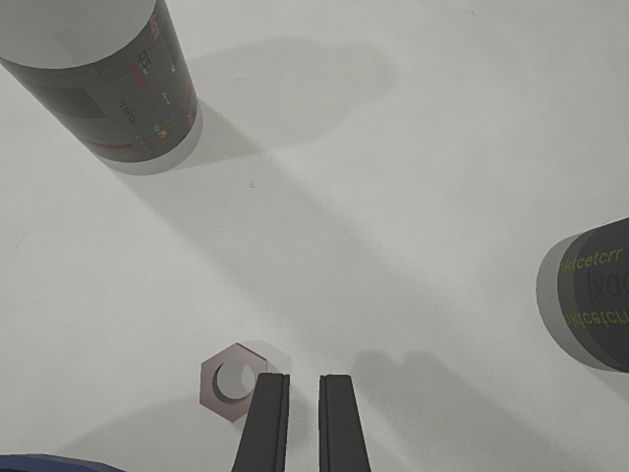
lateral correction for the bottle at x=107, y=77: left
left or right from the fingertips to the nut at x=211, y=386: left
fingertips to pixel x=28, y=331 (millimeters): 124
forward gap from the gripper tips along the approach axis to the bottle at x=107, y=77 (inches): 1.3
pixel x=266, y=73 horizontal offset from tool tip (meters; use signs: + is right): -0.021
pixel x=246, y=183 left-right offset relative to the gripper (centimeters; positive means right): -3.0
